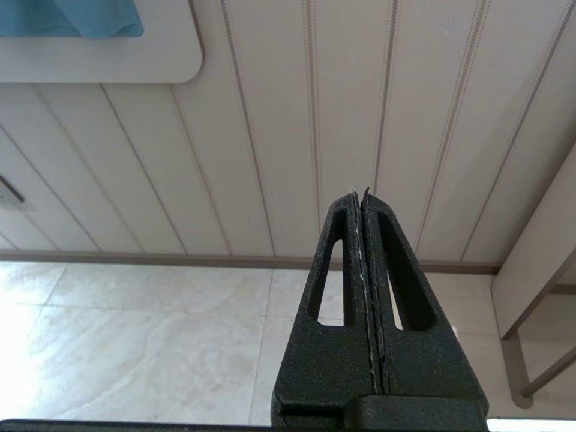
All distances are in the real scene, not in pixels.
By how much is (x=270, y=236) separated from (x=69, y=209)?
0.471 meters

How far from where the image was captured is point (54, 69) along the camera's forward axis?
0.637 m

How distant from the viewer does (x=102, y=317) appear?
1.000m

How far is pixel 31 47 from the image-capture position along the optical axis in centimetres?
61.3

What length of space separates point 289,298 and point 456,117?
0.580 meters

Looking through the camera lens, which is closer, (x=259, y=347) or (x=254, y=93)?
(x=254, y=93)

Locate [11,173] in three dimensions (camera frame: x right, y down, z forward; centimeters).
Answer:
(-58.3, -8.9, 86.1)

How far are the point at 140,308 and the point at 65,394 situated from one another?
0.235 meters

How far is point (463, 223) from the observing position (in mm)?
838

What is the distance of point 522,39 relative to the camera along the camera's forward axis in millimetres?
523

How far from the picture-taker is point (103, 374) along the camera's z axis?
91.1 centimetres

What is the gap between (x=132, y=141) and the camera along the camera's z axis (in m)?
0.754

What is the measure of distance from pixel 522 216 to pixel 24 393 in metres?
1.192

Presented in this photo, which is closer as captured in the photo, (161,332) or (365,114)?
(365,114)

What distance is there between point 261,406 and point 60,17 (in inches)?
30.41

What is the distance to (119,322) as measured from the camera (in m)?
0.982

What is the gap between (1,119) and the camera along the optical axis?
74.4 centimetres

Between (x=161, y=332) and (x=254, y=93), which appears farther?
(x=161, y=332)

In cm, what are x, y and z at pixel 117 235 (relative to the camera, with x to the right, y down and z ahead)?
(-42.5, 5.0, 100.2)

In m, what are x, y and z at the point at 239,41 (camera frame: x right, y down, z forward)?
(-0.072, -0.259, 0.580)

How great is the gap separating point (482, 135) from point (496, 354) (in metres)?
0.520
